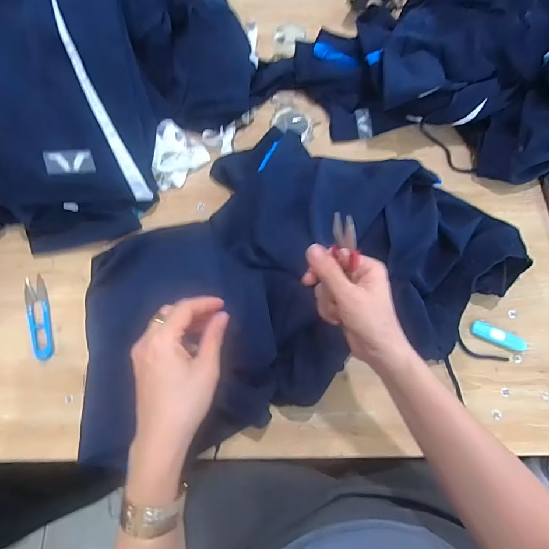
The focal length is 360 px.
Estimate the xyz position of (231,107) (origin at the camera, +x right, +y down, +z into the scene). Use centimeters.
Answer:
(-6.6, -25.4, 54.9)

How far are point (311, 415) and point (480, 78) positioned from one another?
0.51m

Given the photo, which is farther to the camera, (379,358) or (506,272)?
(506,272)

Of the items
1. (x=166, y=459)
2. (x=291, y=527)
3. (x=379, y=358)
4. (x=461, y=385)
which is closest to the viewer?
(x=166, y=459)

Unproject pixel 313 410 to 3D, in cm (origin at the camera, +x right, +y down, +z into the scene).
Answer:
(4.9, 17.3, 46.0)

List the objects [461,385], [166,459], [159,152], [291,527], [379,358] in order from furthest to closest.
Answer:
[159,152] > [461,385] > [291,527] > [379,358] > [166,459]

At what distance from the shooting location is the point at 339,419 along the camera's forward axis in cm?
45.6

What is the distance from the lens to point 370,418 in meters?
0.45

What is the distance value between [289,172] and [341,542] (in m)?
0.43

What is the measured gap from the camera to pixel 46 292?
1.671 ft

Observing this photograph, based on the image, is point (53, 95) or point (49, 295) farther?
point (49, 295)

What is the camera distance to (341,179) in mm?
490

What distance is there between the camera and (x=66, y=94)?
43.8 centimetres

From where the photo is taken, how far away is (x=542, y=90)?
19.96 inches

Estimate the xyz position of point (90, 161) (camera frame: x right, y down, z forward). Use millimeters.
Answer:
(-240, -147, 471)

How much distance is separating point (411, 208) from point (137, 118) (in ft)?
1.25

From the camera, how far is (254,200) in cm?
50.6

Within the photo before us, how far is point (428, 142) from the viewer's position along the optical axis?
1.923ft

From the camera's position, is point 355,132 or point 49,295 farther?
point 355,132

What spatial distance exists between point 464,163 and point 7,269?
0.70m

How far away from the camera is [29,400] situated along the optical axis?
0.46 meters

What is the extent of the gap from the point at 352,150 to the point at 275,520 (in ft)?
1.72

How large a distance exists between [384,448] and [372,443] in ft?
0.05
